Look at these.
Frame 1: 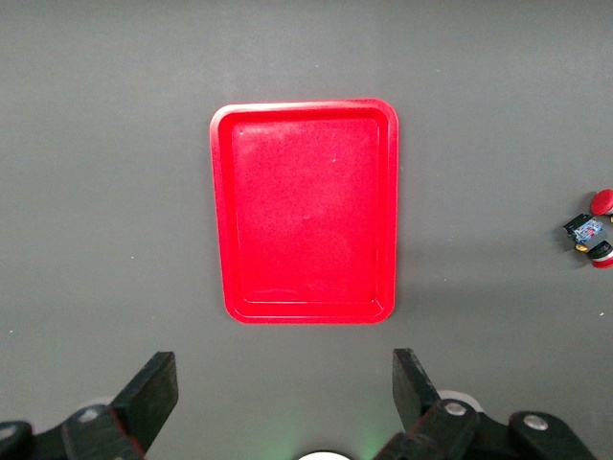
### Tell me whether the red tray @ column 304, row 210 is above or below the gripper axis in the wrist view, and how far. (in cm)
6.3 centimeters up.

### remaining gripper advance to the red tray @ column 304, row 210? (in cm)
Approx. 41.0 centimeters.

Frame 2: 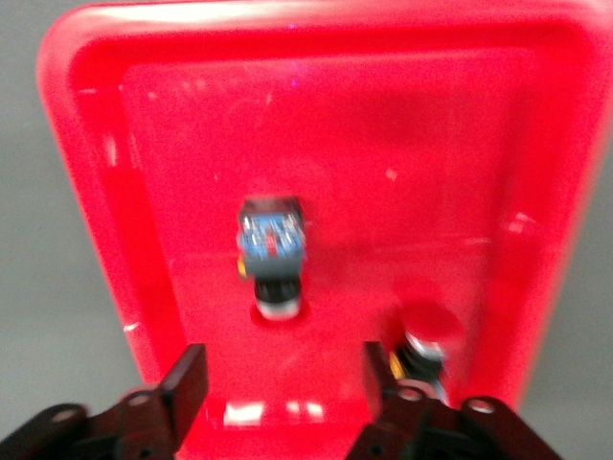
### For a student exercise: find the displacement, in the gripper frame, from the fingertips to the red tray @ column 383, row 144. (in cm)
5.2 centimeters to the right, 10.9 centimeters up and 5.6 centimeters forward.

